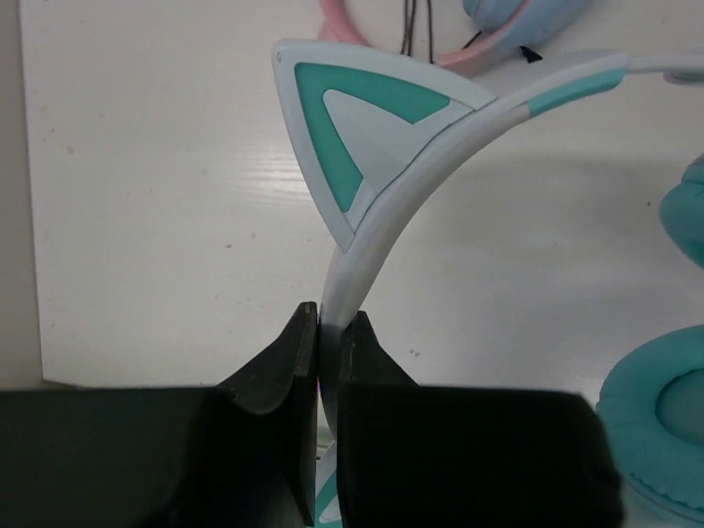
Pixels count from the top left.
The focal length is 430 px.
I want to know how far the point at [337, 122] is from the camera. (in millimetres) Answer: I'd say 112 millimetres.
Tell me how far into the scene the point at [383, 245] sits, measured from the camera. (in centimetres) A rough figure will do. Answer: 12 centimetres from the camera.
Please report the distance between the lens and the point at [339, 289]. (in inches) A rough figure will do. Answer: That's 5 inches.
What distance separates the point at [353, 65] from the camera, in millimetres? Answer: That's 108 millimetres.
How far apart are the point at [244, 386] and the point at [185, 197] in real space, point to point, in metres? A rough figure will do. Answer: About 0.35 metres apart.
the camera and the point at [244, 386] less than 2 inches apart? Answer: no
